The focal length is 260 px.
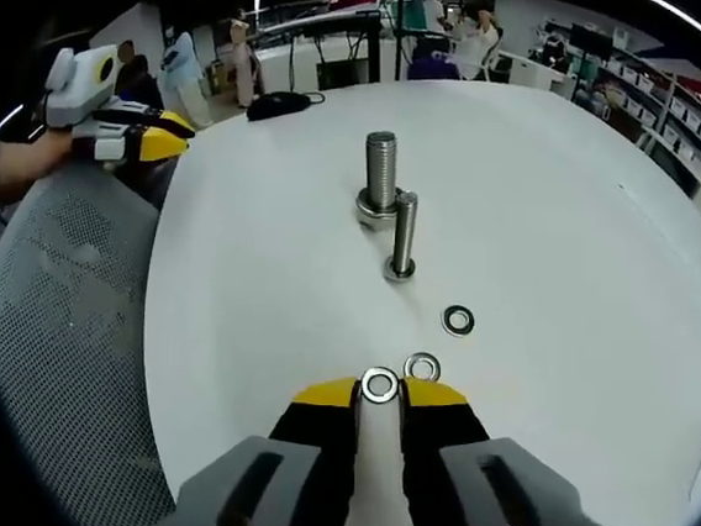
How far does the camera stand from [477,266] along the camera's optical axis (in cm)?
15.7

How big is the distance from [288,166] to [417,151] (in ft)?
0.455

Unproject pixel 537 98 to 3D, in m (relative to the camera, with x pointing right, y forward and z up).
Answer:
(0.522, 0.484, 0.479)

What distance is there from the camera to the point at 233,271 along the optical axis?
0.173 m

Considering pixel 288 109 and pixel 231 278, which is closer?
pixel 231 278

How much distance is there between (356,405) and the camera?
9.4 centimetres

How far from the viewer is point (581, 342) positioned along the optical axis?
11.1 centimetres

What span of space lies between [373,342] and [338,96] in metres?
0.447

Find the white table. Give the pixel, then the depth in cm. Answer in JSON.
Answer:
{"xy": [256, 292], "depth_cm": 16.0}

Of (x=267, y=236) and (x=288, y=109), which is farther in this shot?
(x=288, y=109)

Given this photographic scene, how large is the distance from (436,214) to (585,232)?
0.504 ft

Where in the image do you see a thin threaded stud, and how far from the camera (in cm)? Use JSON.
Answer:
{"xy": [401, 232], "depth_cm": 12.9}

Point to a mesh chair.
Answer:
[58,341]

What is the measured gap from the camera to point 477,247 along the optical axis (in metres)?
0.167

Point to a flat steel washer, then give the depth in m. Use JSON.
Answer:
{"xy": [380, 385], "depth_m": 0.119}

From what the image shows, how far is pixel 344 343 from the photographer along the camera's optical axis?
0.442 feet

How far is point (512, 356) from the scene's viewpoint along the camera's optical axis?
0.117 meters

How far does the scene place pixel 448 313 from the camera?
0.456ft

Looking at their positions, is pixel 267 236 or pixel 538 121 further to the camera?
pixel 538 121

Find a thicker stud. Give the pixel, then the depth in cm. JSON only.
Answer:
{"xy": [380, 174], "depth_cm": 15.5}

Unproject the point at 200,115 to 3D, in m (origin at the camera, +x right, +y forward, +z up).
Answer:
(-1.724, 2.219, 1.642)

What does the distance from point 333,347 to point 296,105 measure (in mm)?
389
